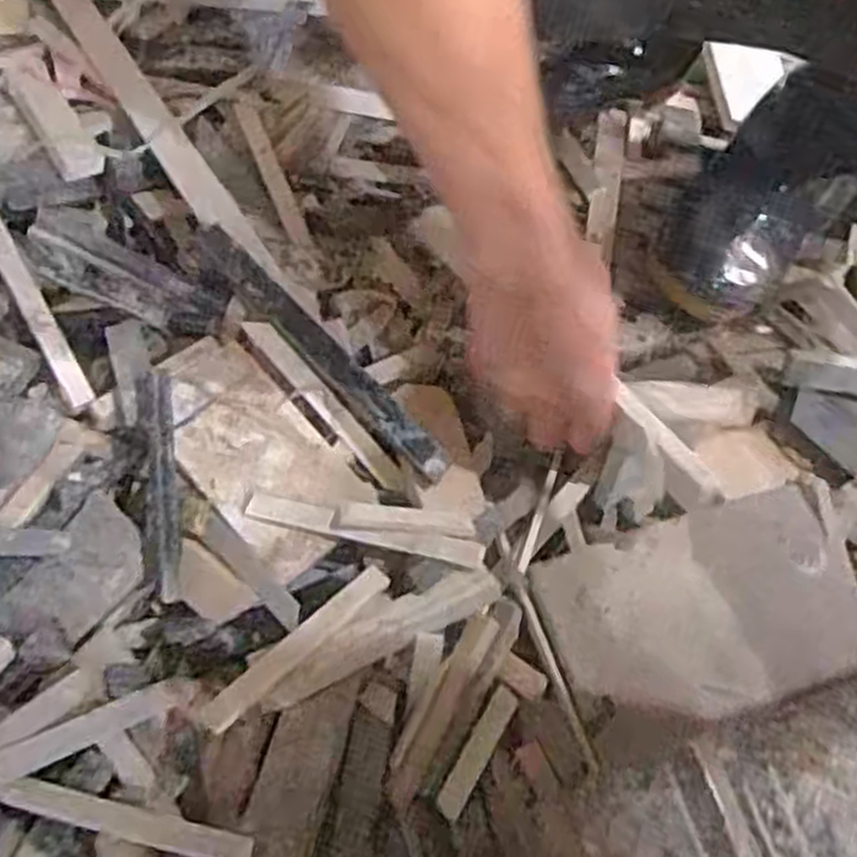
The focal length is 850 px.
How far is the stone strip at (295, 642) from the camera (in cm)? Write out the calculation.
Opposite edges: (203, 729), (382, 570)
True span ≈ 12.2 cm
Apparent span = √((382 - 203)² + (729 - 570)²) = 239 px
Depth = focal length · true span / apparent span = 850 · 12.2 / 239 = 43.4 cm
